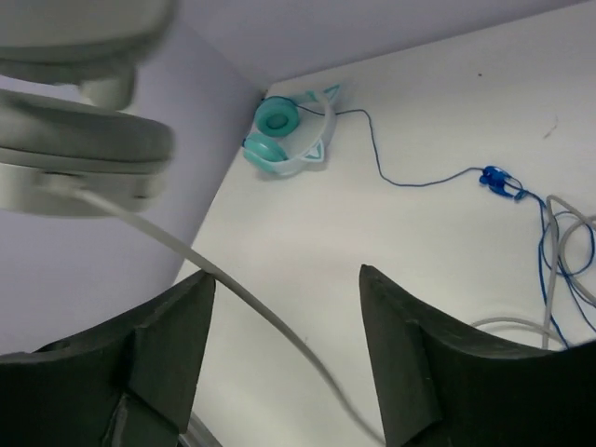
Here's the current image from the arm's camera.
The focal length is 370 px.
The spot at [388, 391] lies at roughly 104 millimetres from the camera.
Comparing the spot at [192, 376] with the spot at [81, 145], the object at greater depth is the spot at [81, 145].
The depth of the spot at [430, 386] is 70 millimetres.
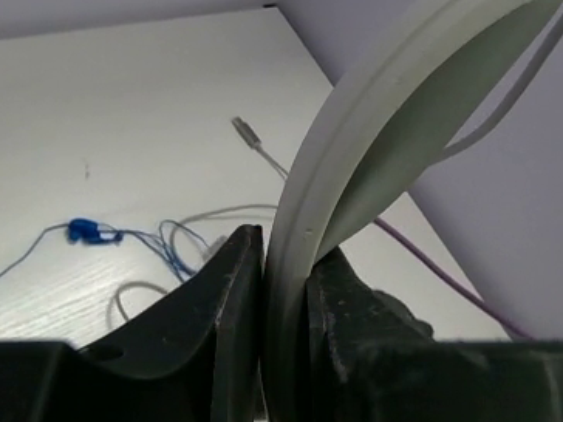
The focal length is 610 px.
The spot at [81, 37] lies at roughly 750 millimetres from the camera.
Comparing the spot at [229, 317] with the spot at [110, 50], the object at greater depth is the spot at [110, 50].
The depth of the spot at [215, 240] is 711 millimetres.
